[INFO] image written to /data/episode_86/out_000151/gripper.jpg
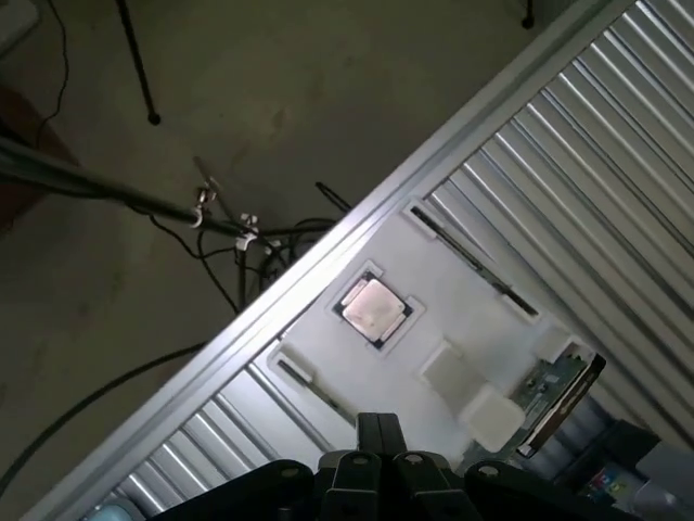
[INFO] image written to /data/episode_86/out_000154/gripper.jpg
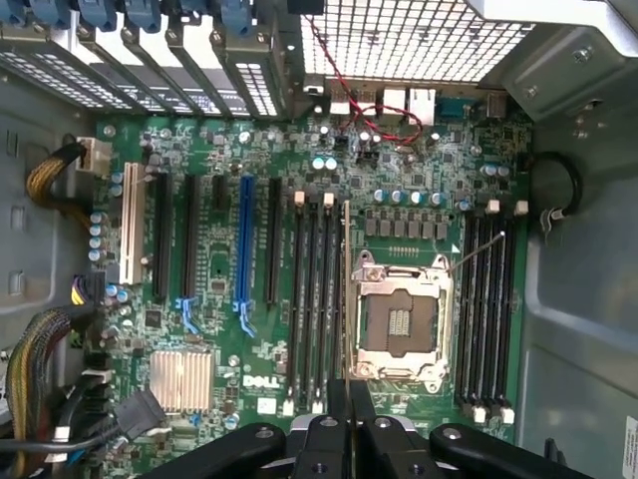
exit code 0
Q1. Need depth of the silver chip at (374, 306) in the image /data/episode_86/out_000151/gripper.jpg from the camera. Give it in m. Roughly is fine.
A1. 0.36

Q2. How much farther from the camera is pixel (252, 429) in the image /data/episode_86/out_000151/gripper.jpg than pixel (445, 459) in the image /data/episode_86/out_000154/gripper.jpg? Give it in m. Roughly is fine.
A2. 0.28

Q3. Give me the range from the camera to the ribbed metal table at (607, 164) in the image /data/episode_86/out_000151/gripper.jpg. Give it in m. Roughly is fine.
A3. 0.38

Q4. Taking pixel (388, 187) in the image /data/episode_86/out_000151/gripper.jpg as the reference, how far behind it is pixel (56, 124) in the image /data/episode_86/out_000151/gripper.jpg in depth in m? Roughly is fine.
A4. 0.88

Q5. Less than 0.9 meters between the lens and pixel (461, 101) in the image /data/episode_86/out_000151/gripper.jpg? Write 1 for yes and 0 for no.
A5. 0

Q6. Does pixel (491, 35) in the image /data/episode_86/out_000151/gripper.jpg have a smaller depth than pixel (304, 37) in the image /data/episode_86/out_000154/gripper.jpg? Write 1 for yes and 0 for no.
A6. 0

